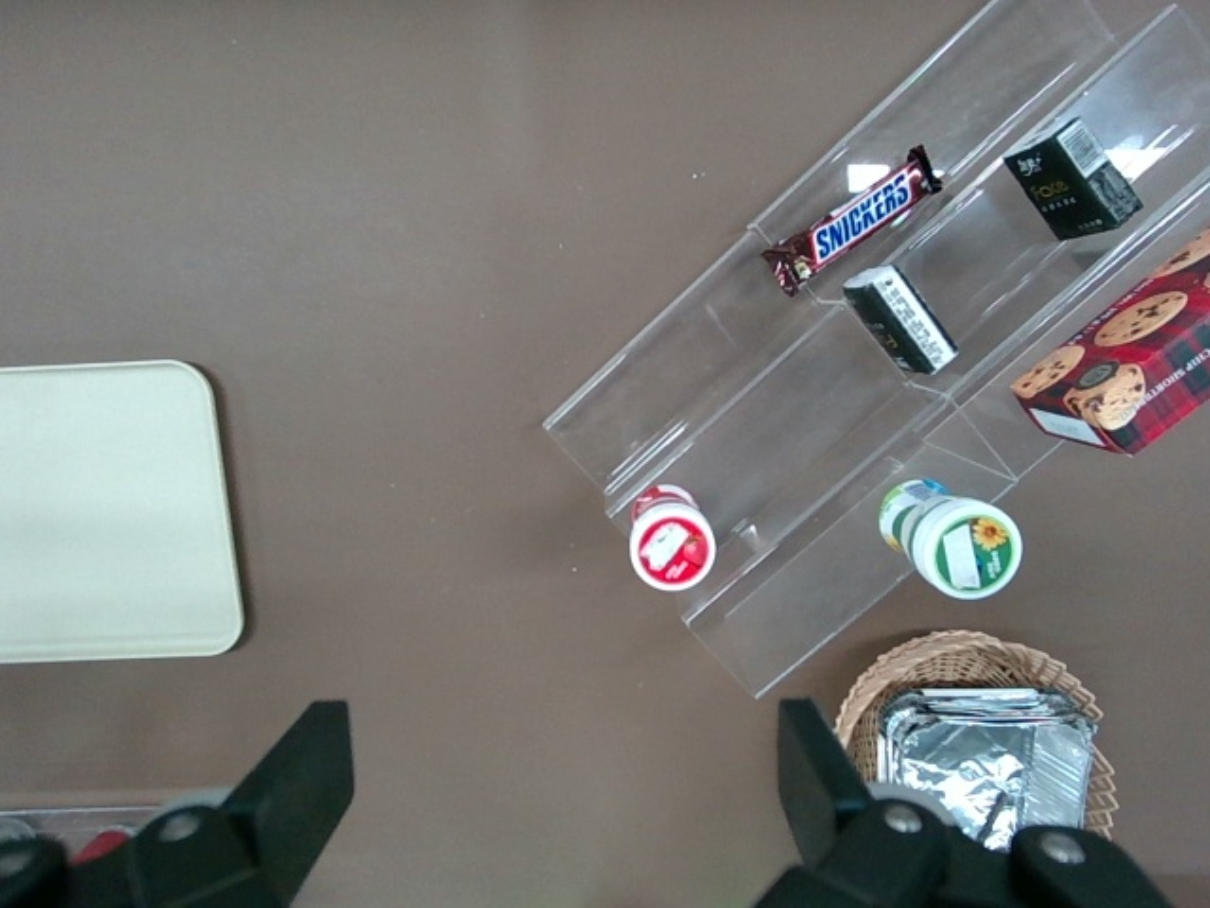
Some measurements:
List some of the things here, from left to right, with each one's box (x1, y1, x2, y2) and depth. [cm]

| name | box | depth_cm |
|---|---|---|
| clear acrylic rack | [544, 0, 1210, 696] | 62.6 |
| white round container | [630, 484, 717, 592] | 44.5 |
| chocolate bar | [762, 146, 942, 297] | 51.2 |
| wicker basket | [836, 632, 1117, 838] | 63.9 |
| chocolate bar | [843, 267, 957, 375] | 43.2 |
| white round container | [879, 480, 1023, 600] | 37.7 |

